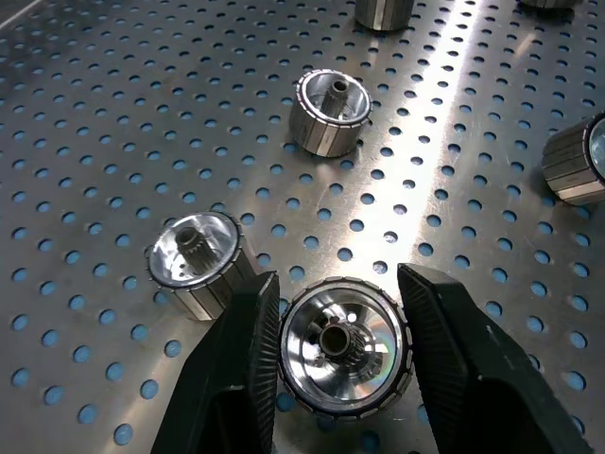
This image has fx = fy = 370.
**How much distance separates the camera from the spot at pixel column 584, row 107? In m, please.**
0.20m

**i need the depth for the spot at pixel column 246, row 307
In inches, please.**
4in

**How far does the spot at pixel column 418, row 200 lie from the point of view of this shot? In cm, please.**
17cm

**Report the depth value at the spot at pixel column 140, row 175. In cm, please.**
18cm

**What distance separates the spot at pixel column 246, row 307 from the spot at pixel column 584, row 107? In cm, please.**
22cm

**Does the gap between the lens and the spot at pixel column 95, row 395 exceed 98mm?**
yes

